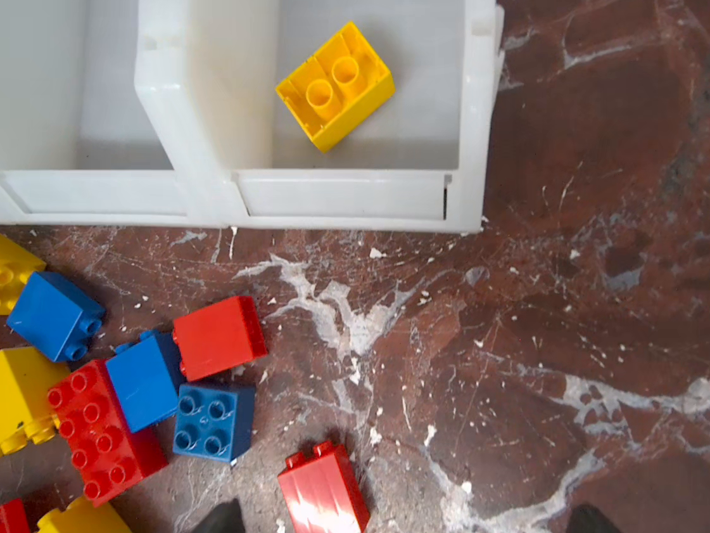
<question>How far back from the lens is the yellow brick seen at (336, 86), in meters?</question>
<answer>The camera is 0.210 meters from the yellow brick seen at (336, 86).</answer>
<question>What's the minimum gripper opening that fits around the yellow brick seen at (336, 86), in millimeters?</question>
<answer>The yellow brick seen at (336, 86): about 49 millimeters.</answer>
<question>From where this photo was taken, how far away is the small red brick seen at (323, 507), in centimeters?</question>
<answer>Roughly 20.5 centimeters.</answer>
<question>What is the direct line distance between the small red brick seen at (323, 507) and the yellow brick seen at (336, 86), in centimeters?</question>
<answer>The distance is about 19.1 centimeters.</answer>
